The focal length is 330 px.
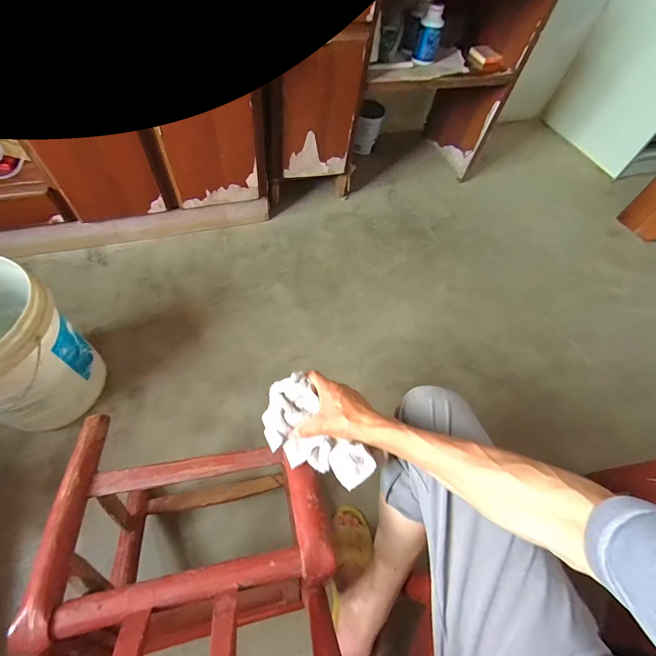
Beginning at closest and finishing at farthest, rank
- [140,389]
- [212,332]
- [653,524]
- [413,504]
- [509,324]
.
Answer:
[653,524]
[413,504]
[140,389]
[212,332]
[509,324]

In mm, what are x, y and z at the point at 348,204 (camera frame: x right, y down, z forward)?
(76, -466, 1284)

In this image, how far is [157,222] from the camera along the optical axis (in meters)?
1.132

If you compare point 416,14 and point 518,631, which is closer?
point 518,631

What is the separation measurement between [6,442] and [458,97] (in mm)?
1805

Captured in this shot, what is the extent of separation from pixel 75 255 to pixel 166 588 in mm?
1079

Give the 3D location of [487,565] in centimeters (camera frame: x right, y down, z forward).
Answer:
(19.2, 28.7, 39.9)

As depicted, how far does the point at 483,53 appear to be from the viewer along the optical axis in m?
1.105

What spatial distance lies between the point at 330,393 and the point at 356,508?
1.401ft

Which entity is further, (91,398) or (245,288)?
(245,288)

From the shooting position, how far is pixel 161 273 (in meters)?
1.074

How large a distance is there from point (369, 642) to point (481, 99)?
156.7cm

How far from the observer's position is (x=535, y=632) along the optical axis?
0.357 m

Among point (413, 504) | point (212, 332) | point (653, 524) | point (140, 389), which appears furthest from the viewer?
point (212, 332)

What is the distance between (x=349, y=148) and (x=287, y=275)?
0.475 metres

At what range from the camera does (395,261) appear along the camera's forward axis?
122.7 centimetres

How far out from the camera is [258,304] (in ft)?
3.430

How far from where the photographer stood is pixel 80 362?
74.9 cm

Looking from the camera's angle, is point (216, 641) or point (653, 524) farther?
point (216, 641)

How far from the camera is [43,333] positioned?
0.618m

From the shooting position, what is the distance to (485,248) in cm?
131.4

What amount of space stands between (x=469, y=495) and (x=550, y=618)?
0.154 m

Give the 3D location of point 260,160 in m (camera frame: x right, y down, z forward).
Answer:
(-0.203, -0.504, 1.011)
